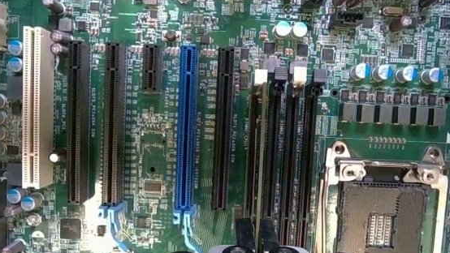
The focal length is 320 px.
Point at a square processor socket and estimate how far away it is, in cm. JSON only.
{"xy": [381, 215], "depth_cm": 18.6}
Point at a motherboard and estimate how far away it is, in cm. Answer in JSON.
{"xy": [181, 105], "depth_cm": 17.3}
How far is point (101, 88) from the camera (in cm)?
17.9
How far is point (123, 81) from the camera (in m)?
0.177
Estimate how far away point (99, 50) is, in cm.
17.8
